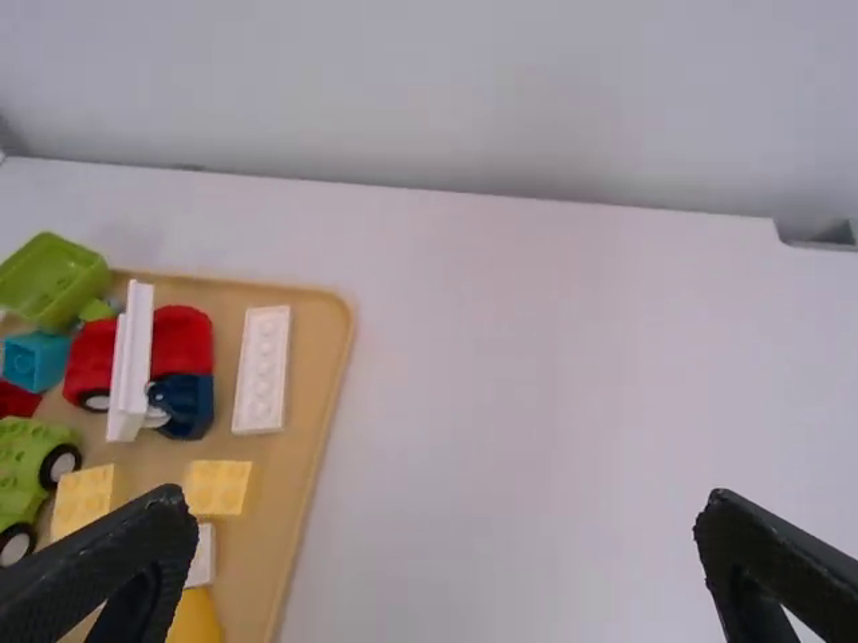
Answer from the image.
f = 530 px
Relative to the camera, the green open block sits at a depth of 15.2 inches.
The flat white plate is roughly 1.4 inches across.
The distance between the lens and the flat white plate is 14.2 inches.
